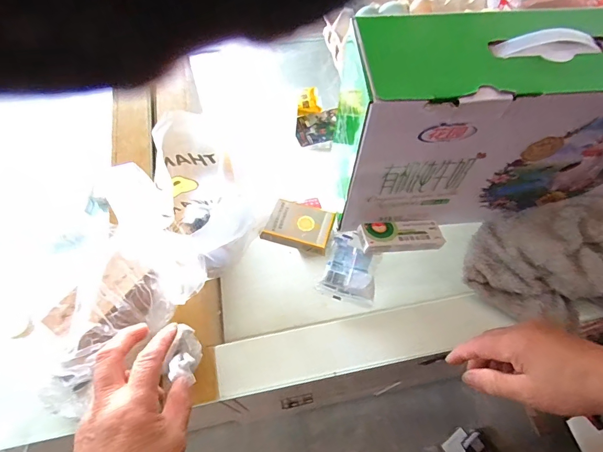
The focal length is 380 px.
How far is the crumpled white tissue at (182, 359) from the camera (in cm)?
37.8
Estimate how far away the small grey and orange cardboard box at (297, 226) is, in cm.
49.2
